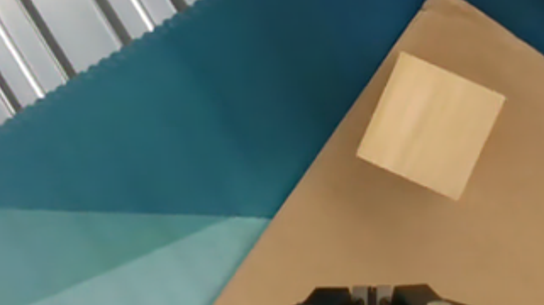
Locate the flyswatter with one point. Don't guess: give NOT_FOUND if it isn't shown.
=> NOT_FOUND
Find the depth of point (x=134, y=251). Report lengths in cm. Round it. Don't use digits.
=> forty-nine centimetres
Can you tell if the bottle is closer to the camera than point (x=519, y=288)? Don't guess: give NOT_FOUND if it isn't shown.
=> NOT_FOUND
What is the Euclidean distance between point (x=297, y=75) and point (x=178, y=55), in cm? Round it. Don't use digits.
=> seven centimetres
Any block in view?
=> yes
